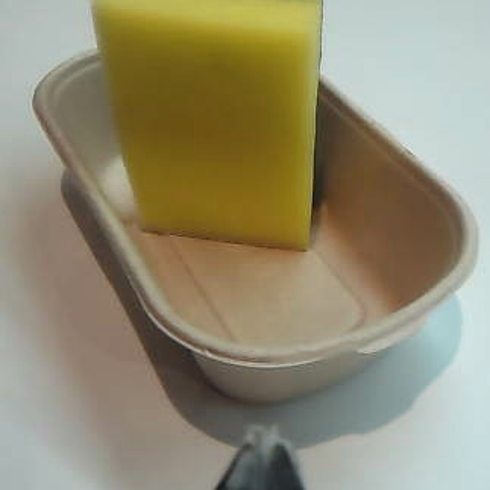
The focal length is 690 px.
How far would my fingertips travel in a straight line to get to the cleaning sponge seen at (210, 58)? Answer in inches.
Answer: 5.8 in
